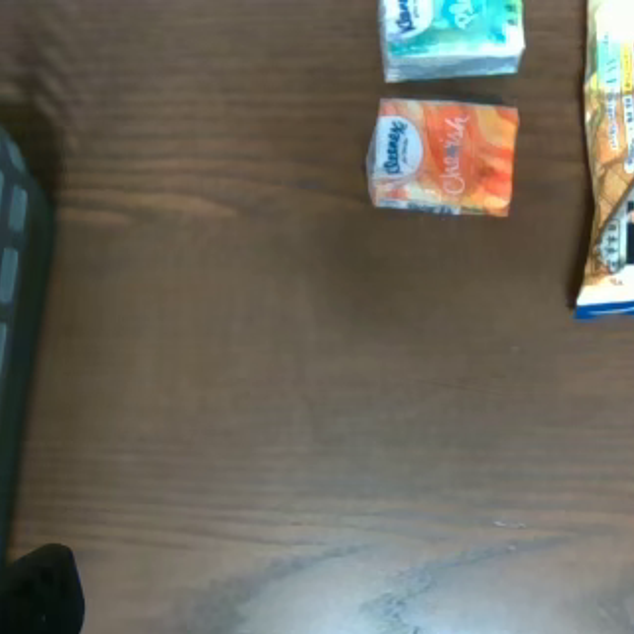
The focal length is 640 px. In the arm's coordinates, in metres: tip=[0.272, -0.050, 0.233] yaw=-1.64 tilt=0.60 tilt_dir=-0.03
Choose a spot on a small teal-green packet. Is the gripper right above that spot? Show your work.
Small teal-green packet: at (447, 38)
Where the gripper would land: (391, 486)
Gap right in the picture ≈ 0.029 m
Gap up in the picture ≈ 0.233 m
Picture right, in the arm's axes = (cos(yaw), sin(yaw)) = (cos(-1.64), sin(-1.64)) = (-0.069, -0.998)
Picture up, in the arm's axes = (-sin(yaw), cos(yaw)) = (0.998, -0.069)
Move = gap right * picture right + gap up * picture up = 0.029 * (-0.069, -0.998) + 0.233 * (0.998, -0.069) = (0.231, -0.045) m
Target = tip + move = (0.272, -0.050) + (0.231, -0.045) = (0.503, -0.095) m
Distance to move = sqrt(0.231^2 + (-0.045)^2) = 0.235 m
Lined up (within 0.02 m)? 0.235 >= 0.02, so no
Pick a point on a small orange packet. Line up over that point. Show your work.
Small orange packet: at (443, 144)
Where the gripper would land: (391, 486)
Gap right in the picture ≈ 0.026 m
Gap up in the picture ≈ 0.174 m
Picture right, in the arm's axes = (cos(yaw), sin(yaw)) = (cos(-1.64), sin(-1.64)) = (-0.069, -0.998)
Picture up, in the arm's axes = (-sin(yaw), cos(yaw)) = (0.998, -0.069)
Move = gap right * picture right + gap up * picture up = 0.026 * (-0.069, -0.998) + 0.174 * (0.998, -0.069) = (0.172, -0.038) m
Target = tip + move = (0.272, -0.050) + (0.172, -0.038) = (0.444, -0.088) m
Distance to move = sqrt(0.172^2 + (-0.038)^2) = 0.176 m
Lined up already (within 0.02 m)? 0.176 >= 0.02, so no
